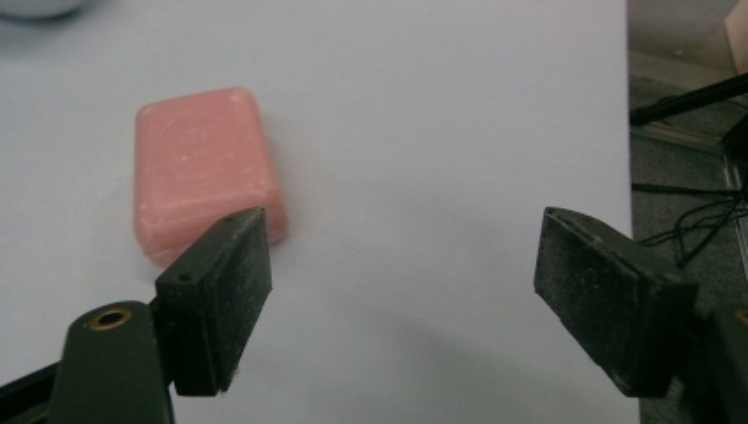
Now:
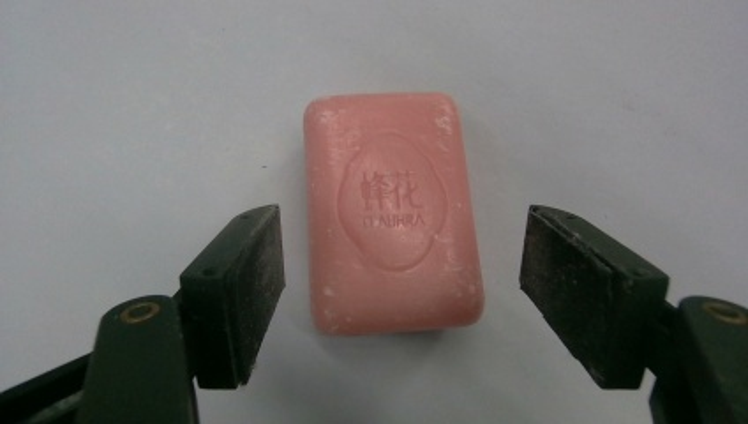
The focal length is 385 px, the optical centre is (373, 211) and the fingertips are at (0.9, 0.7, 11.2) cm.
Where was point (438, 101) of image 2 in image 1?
[234, 89]
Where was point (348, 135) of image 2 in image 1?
[164, 117]
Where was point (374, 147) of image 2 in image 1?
[184, 121]
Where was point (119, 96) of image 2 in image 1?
out of view
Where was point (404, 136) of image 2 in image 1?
[207, 111]
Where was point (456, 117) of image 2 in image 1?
[249, 96]
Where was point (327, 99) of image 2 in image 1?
[150, 104]
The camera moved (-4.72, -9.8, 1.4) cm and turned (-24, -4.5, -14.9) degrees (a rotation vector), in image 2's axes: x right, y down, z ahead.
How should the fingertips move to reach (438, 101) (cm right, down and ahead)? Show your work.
Same point in image 1: (234, 89)
Lens distortion: small
Without the rotation = (234, 89) rotated by (24, 4.5, 14.9) degrees = (302, -163)
Parallax in y = -163 - 101 = -264 px
Pixels from centre = -163 - 211 = -374 px
Depth = (focal length × move down - pixels from centre × move ahead) / parallax = (385 × (-9.8) - (-374) × 1.4) / (-264) = (-3773 - (-523.6)) / (-264) = -3249.4 / (-264) = 12.3 cm
Right of the camera = (x - centre x) × depth / focal length = (438 - 373) × 12.3 / 385 = 2.1 cm
Down from the camera = (y - centre y) × depth / focal length = (101 - 211) × 12.3 / 385 = -3.5 cm
From the fingertips = (right, down, depth) - fingertips = (2.1, -3.5, 12.3) - (0.9, 0.7, 11.2) = (1.2, -4.2, 1.1) cm
Between the fingers? no
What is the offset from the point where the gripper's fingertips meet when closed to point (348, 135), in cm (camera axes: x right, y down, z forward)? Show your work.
Same point in image 1: (164, 117)
Lens distortion: small
Without the rotation = (164, 117) rotated by (24, 4.5, 14.9) degrees = (215, -141)
Parallax in y = -141 - 135 = -276 px
Pixels from centre = -141 - 211 = -352 px
Depth = (focal length × move down - pixels from centre × move ahead) / parallax = (385 × (-9.8) - (-352) × 1.4) / (-276) = (-3773 - (-492.8)) / (-276) = -3280.2 / (-276) = 11.9 cm
Right of the camera = (x - centre x) × depth / focal length = (348 - 373) × 11.9 / 385 = -0.8 cm
Down from the camera = (y - centre y) × depth / focal length = (135 - 211) × 11.9 / 385 = -2.3 cm
From the fingertips = (right, down, depth) - fingertips = (-0.8, -2.3, 11.9) - (0.9, 0.7, 11.2) = (-1.7, -3.0, 0.7) cm
Between the fingers? no
